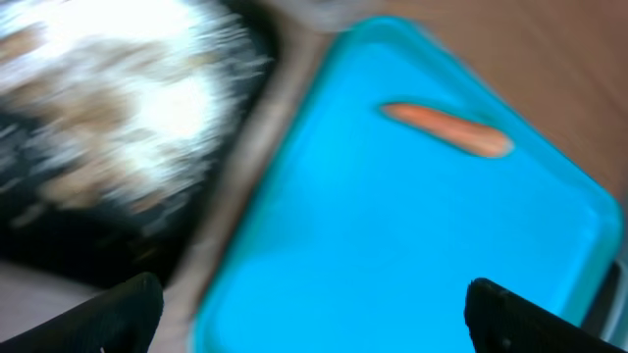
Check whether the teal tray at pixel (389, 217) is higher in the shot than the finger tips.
yes

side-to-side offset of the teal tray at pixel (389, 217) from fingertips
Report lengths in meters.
right by 0.064 meters

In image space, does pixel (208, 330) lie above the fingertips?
no

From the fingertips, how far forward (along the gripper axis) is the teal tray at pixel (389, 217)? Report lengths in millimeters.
about 159 millimeters

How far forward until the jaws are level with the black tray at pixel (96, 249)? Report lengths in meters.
about 0.087 meters

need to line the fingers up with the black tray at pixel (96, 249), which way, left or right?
left

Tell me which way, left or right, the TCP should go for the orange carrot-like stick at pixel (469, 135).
right

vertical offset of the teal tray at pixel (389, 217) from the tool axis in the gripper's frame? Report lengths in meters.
down by 0.078 meters

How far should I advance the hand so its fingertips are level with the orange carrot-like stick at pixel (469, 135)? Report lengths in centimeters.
about 17.8 centimeters

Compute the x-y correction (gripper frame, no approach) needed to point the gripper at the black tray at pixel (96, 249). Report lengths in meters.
left by 0.136 meters and down by 0.055 meters

